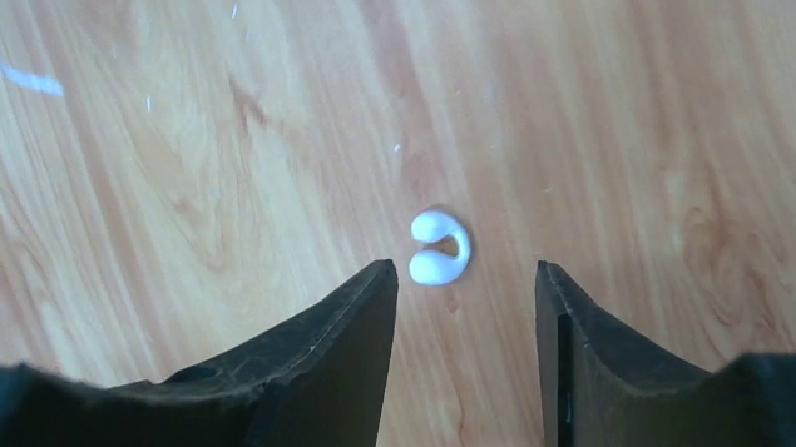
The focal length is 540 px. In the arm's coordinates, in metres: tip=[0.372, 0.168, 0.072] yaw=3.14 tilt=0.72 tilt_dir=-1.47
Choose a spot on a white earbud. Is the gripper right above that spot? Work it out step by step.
White earbud: pixel (435, 268)
Spot straight below the gripper: (480, 236)
Offset right in the image ≈ -0.017 m
Offset up in the image ≈ -0.011 m
Image right, in the arm's axes = (cos(yaw), sin(yaw)) = (cos(3.14), sin(3.14)) = (-1.000, 0.002)
Image up, in the arm's axes = (-sin(yaw), cos(yaw)) = (-0.002, -1.000)
Move = offset right · image right + offset up · image up = -0.017 · (-1.000, 0.002) + (-0.011) · (-0.002, -1.000) = (0.017, 0.011) m
New position = tip + move = (0.372, 0.168) + (0.017, 0.011) = (0.389, 0.179) m
Distance to move = √(0.017² + 0.011²) = 0.02025 m
Lined up (within 0.02 m)? 0.02025 ≥ 0.02, so no
